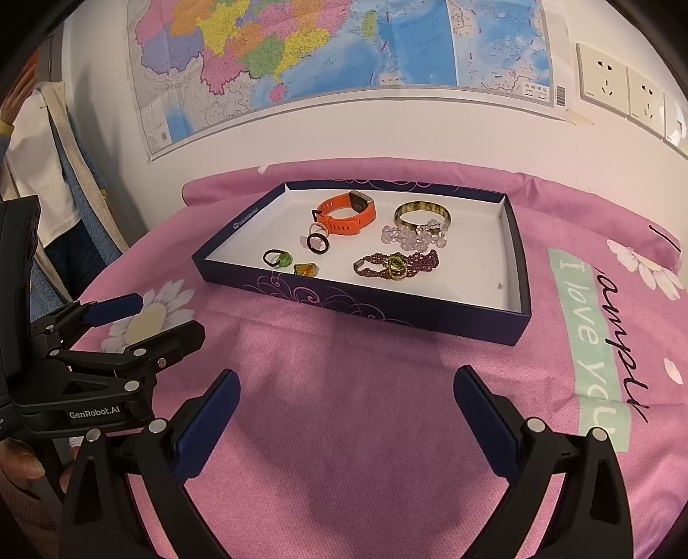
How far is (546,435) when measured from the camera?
0.054 m

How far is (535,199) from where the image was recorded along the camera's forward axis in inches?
10.51

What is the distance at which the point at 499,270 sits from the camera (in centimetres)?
20.1

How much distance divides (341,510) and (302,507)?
20 millimetres

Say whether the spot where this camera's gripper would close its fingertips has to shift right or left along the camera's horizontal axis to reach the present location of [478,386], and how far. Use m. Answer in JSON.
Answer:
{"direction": "right", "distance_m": 0.049}

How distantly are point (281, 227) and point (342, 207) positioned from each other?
0.258 feet

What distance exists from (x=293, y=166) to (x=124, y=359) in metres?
0.400

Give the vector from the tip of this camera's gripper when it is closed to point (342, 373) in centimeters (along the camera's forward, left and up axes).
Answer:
(2.9, 0.3, -1.1)

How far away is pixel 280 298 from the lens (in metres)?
0.216

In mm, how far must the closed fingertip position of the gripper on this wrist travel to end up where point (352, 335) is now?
51

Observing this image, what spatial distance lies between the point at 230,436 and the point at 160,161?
74.9 centimetres

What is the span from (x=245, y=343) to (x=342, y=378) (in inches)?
3.17

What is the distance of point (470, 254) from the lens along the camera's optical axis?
0.723ft

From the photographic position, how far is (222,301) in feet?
0.741

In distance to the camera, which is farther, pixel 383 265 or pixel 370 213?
pixel 370 213

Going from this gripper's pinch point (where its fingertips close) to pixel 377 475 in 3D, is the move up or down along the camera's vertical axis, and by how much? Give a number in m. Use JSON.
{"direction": "down", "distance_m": 0.053}

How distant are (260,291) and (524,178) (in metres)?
0.351

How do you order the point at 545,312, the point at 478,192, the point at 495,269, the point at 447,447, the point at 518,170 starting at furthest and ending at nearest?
the point at 518,170 > the point at 478,192 > the point at 495,269 > the point at 545,312 > the point at 447,447

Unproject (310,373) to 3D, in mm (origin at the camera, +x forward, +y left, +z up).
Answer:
(161, 22, -48)

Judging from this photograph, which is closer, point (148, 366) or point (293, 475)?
point (148, 366)

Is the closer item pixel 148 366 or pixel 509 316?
pixel 148 366

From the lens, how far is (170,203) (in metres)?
0.627

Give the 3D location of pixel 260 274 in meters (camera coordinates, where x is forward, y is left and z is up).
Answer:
(0.202, 0.068, 0.018)

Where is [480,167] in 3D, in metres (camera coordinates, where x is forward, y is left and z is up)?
(0.293, -0.183, 0.177)

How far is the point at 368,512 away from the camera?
9.6 centimetres

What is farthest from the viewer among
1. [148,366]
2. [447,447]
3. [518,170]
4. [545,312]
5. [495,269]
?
[518,170]

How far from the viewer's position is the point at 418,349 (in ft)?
0.532
